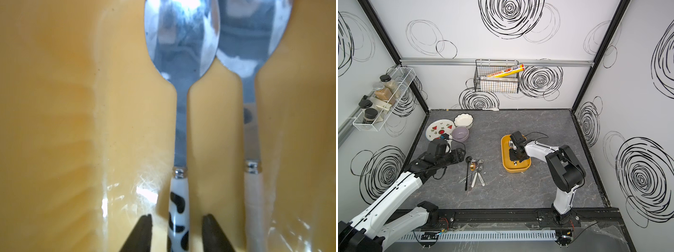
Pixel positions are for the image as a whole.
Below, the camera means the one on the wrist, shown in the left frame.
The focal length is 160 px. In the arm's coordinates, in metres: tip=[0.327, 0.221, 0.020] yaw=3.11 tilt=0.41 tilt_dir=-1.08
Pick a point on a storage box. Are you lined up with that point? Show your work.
Storage box: pixel (27, 113)
Where the gripper would land: (178, 222)
Error right in the image ≈ -0.060 m
Error up in the image ≈ 0.060 m
Image right, in the arm's axes = (cos(yaw), sin(yaw)) = (cos(3.11), sin(3.11)) = (-1.000, 0.032)
Image up, in the arm's axes = (-sin(yaw), cos(yaw)) = (-0.032, -1.000)
Move = error right * image right + error up * image up = -0.060 * (-1.000, 0.032) + 0.060 * (-0.032, -1.000) = (0.058, -0.062) m
New position = tip + move = (0.327, 0.221) + (0.058, -0.062) = (0.385, 0.159) m
Distance to move = sqrt(0.058^2 + (-0.062)^2) = 0.085 m
Lined up (within 0.02 m)? 0.085 >= 0.02, so no
